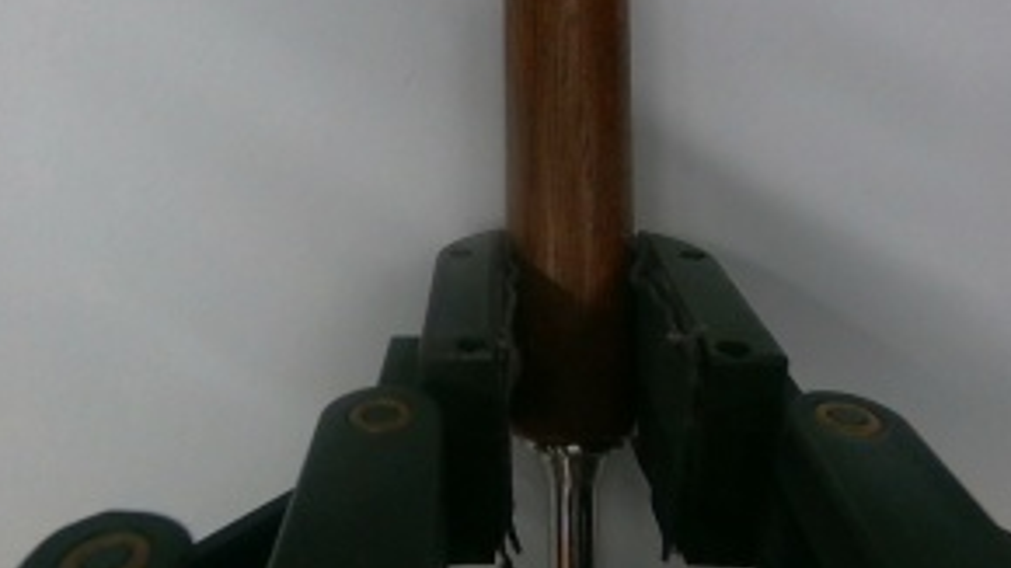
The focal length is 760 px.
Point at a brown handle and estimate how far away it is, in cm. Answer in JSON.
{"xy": [569, 203], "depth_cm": 8.9}
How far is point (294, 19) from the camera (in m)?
0.114
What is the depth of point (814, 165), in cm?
11.7
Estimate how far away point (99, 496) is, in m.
0.109
